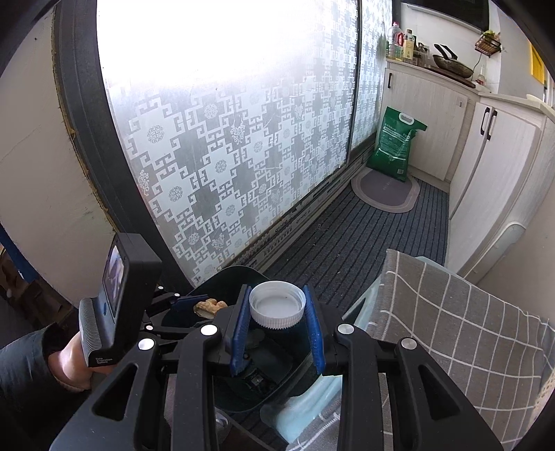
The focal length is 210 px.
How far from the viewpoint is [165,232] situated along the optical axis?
363 millimetres

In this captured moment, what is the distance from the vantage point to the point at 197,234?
43.7cm

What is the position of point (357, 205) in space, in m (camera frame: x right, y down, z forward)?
(0.388, -0.140, 0.965)

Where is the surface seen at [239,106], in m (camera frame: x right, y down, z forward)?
(-0.074, -0.251, 0.361)

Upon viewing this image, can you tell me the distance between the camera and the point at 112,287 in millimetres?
132

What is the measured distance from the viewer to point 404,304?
5.65 inches

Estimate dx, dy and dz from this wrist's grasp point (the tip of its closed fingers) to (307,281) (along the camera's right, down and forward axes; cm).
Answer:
(10.1, 12.1, 56.4)

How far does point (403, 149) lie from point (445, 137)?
30.2cm

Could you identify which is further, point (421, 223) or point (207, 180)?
point (421, 223)

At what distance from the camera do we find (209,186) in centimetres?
40.4

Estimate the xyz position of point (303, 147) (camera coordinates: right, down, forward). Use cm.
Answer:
(8.2, -26.7, 61.8)

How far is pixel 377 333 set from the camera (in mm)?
125

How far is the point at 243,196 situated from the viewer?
1.654ft

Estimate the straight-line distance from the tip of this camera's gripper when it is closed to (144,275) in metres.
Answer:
0.098

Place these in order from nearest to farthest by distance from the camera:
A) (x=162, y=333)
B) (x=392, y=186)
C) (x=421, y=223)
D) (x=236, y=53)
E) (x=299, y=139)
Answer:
(x=162, y=333), (x=236, y=53), (x=299, y=139), (x=421, y=223), (x=392, y=186)

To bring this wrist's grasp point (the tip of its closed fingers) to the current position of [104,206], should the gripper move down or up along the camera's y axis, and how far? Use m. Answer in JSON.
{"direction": "up", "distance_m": 0.074}

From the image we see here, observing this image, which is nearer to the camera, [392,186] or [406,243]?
[406,243]

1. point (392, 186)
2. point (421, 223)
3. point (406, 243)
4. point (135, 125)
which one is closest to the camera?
point (135, 125)

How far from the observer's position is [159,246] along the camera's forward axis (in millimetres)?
352

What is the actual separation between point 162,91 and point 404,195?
118.8 centimetres

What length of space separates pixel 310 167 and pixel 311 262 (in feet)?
1.108

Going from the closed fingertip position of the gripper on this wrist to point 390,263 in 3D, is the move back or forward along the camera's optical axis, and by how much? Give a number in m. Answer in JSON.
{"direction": "forward", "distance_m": 0.041}

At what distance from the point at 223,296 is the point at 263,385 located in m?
0.263

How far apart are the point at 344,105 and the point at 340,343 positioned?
884 mm

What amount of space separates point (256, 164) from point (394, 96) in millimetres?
1094

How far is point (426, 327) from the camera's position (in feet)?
0.455
